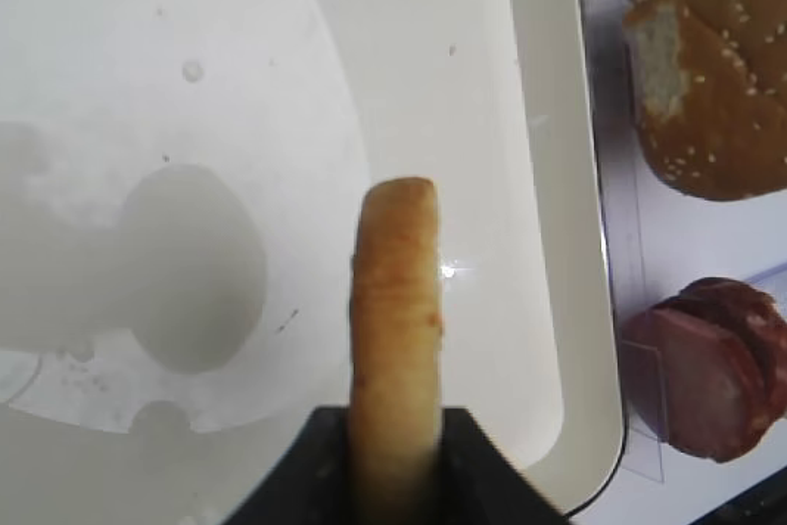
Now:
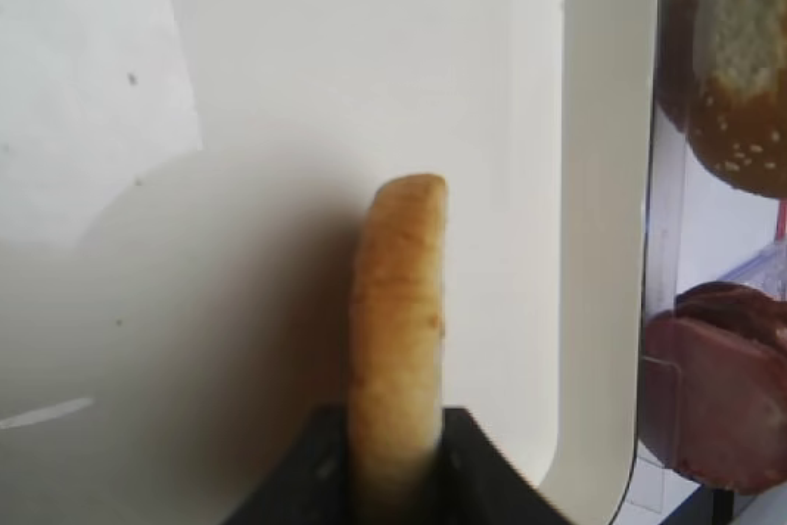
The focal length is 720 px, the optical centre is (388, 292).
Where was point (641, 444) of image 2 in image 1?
[640, 420]
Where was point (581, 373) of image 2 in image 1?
[574, 358]
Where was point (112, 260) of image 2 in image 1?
[159, 272]
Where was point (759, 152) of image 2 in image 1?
[684, 164]
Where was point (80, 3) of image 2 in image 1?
[129, 119]
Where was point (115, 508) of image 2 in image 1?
[171, 432]
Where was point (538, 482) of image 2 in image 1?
[547, 452]
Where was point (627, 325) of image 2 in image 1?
[601, 315]
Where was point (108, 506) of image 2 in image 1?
[166, 430]
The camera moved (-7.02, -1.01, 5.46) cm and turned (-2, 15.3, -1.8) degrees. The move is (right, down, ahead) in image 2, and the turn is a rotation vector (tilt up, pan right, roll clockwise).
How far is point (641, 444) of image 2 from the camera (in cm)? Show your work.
Match in image 1: (640, 420)
Lens distortion: small
With the camera's turn undone = (640, 420) rotated by (2, -15.3, 1.8) degrees = (434, 392)
Shift in x = 434 - 641 = -207 px
Pixels from centre = 434 - 388 = 46 px
Depth = (focal length * move right - pixels from centre * move ahead) / shift = (720 * (-7.02) - 46 * 5.46) / (-207) = (-5054.4 - 251.16) / (-207) = -5305.56 / (-207) = 25.6 cm
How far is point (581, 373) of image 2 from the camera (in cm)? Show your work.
Match in image 1: (574, 358)
Lens distortion: small
With the camera's turn undone = (574, 358) rotated by (2, -15.3, 1.8) degrees = (376, 334)
Shift in x = 376 - 581 = -205 px
Pixels from centre = 376 - 388 = -12 px
Depth = (focal length * move right - pixels from centre * move ahead) / shift = (720 * (-7.02) - (-12) * 5.46) / (-205) = (-5054.4 - (-65.52)) / (-205) = -4988.88 / (-205) = 24.3 cm
